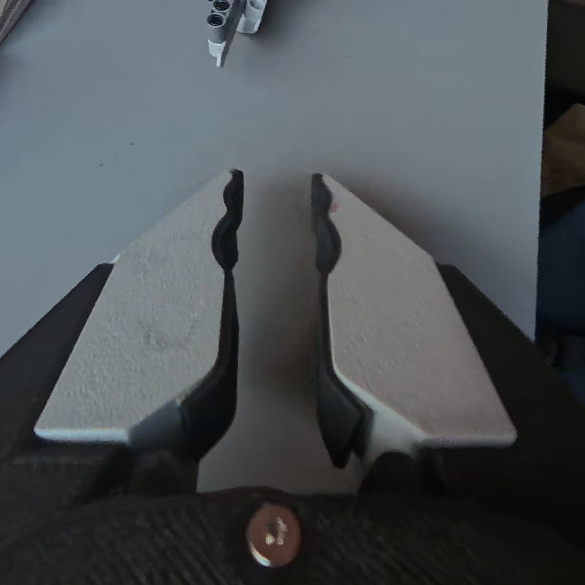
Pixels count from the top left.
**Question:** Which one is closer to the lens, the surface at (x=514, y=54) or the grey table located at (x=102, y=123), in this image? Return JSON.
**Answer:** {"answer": "grey table located at (x=102, y=123)"}

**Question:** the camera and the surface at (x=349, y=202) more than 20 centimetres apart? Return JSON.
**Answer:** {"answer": false}

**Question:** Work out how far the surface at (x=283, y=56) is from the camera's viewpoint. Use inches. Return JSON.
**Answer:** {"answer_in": 7}

